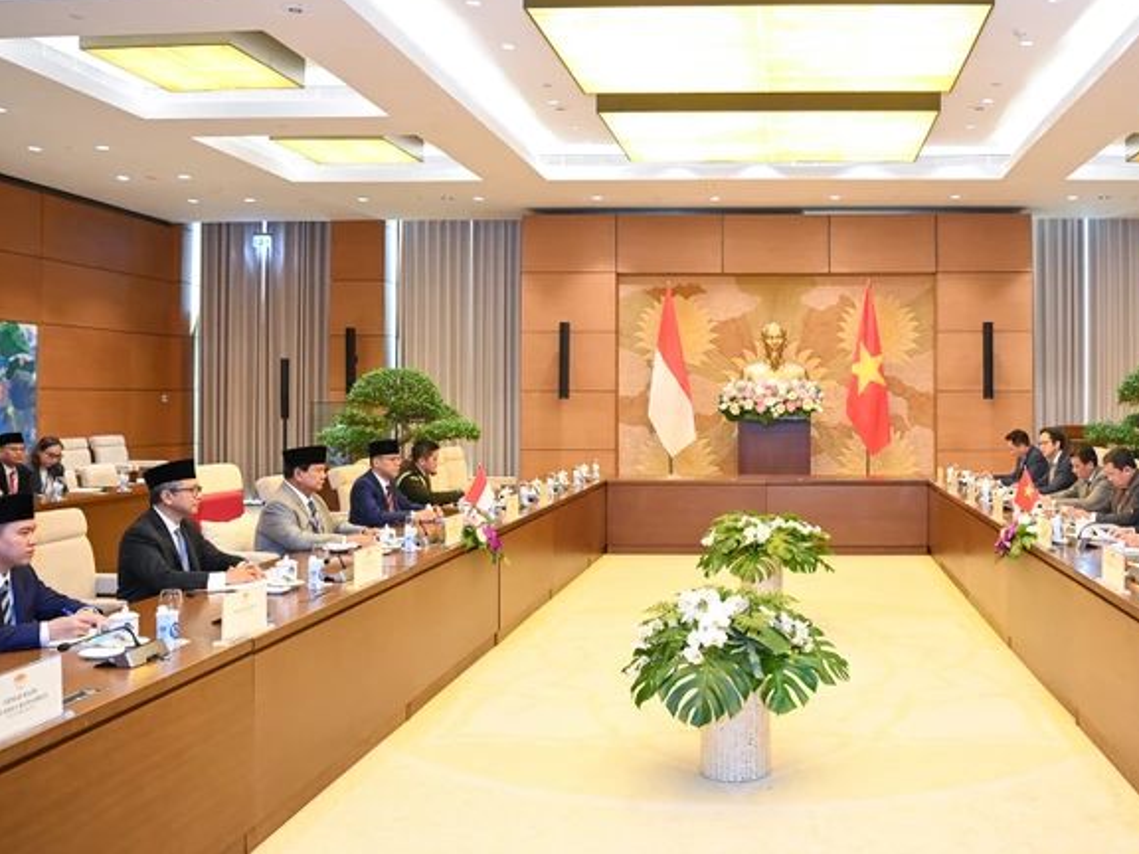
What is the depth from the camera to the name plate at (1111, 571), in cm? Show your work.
Edges: (1116, 543), (1116, 592)
True size parallel to the image plane ~ 19.6 cm
Size in pixels = 592 - 543 = 49 px
Focal length ~ 1180 px
Distance from the camera = focal length * true size / size in pixels = 1180 * 19.6 / 49 = 472.0 cm
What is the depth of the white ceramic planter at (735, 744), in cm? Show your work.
Edges: (750, 695), (749, 782)
True size parallel to the image plane ~ 31.1 cm
Size in pixels = sqrt((750 - 749)**2 + (782 - 695)**2) = 87 px
Distance from the camera = focal length * true size / size in pixels = 1180 * 31.1 / 87 = 421.8 cm
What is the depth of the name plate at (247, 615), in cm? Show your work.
Edges: (245, 583), (245, 639)
True size parallel to the image plane ~ 16.9 cm
Size in pixels = 639 - 583 = 56 px
Distance from the camera = focal length * true size / size in pixels = 1180 * 16.9 / 56 = 356.1 cm
